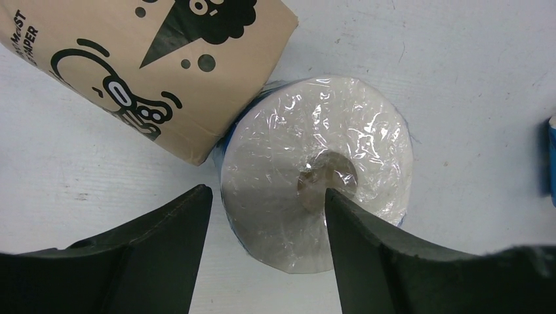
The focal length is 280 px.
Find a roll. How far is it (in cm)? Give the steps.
Location: (317, 139)
Opposite edges: (222, 195), (412, 155)
Apparent size = sqrt((412 - 222)**2 + (195 - 155)**2) = 194 px
True size ~ 10.5 cm
Depth = focal length * true size / apparent size = 280 * 10.5 / 194 = 15.2 cm
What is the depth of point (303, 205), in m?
0.15
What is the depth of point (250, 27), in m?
0.14
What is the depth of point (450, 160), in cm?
29.7
